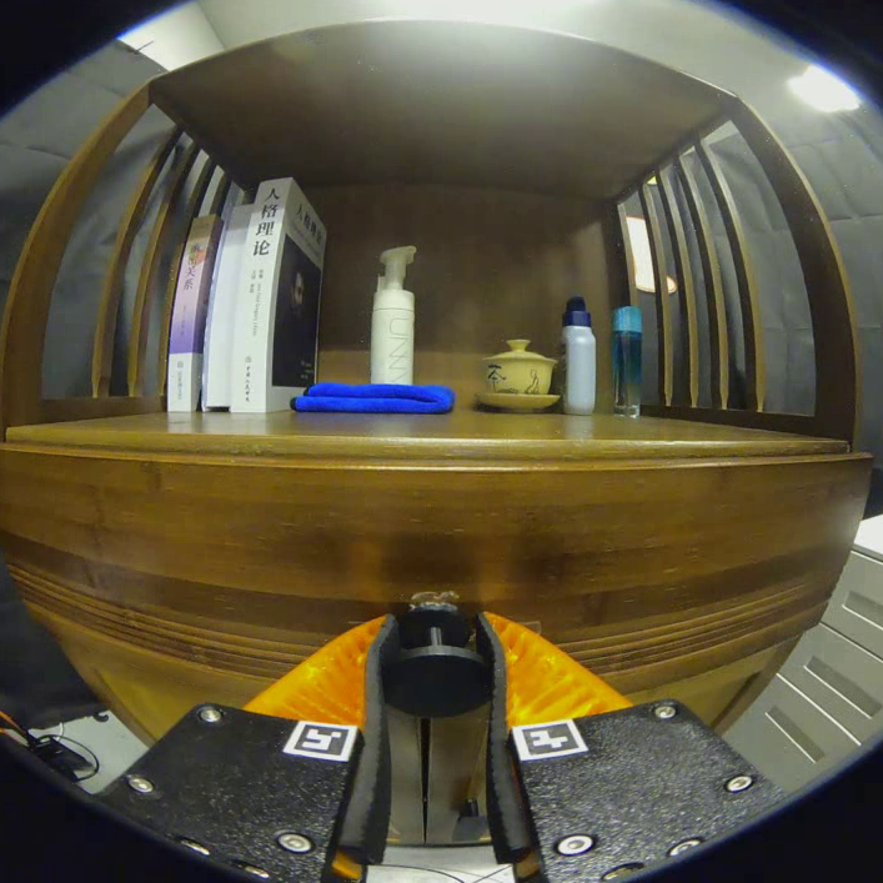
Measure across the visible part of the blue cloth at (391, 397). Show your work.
Real size ≈ 14.0 cm
Opposite edges: (299, 396), (454, 399)
Size in pixels = √((454 − 299)² + (399 − 396)²) = 155 px
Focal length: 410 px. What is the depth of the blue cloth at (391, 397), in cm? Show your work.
Distance from the camera = focal length × real size / size in pixels = 410 × 14.0 / 155 = 37.0 cm
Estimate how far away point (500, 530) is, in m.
0.16
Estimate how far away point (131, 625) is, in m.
0.15
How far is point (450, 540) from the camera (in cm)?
15.6
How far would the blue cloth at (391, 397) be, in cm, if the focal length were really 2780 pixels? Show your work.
Distance from the camera = focal length × real size / size in pixels = 2780 × 14.0 / 155 = 251.1 cm
